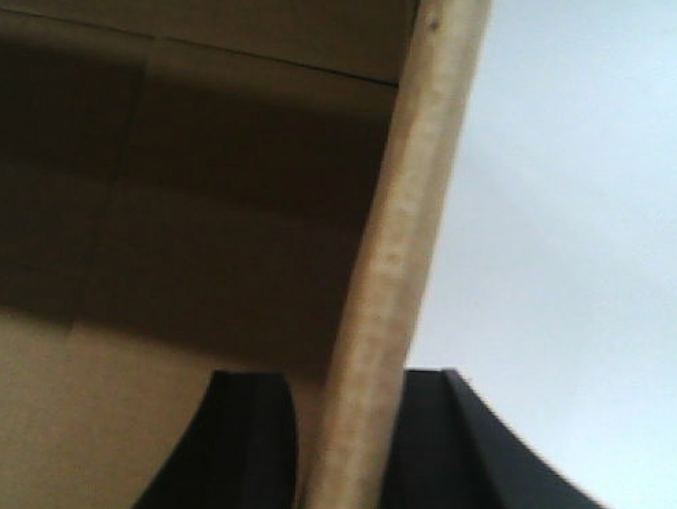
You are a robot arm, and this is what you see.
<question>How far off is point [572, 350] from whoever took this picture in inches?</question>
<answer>about 13.8 in</answer>
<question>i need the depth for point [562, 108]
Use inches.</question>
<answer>about 15.0 in</answer>
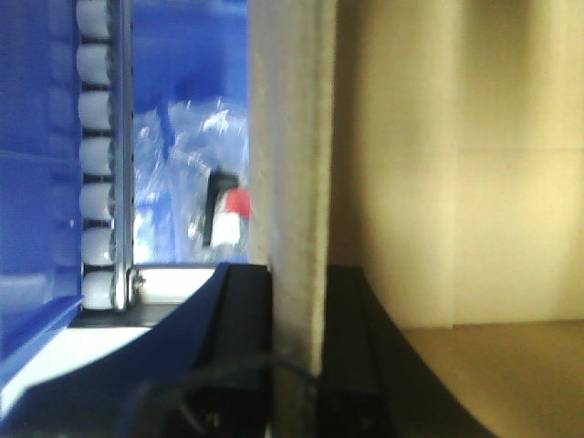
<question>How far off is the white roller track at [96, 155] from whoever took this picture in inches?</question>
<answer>about 14.9 in</answer>
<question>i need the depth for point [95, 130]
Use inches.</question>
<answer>about 15.0 in</answer>
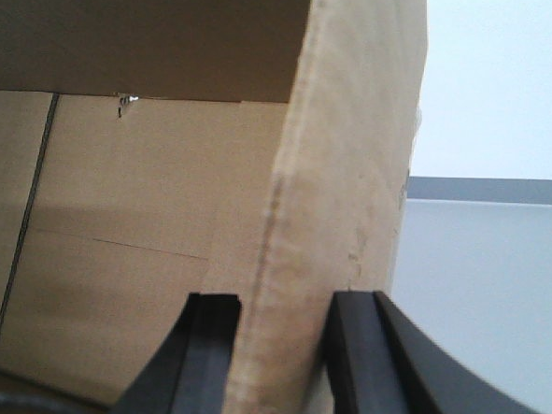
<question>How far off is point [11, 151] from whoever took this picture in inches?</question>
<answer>about 17.3 in</answer>
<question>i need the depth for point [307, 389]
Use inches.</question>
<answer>about 3.8 in</answer>
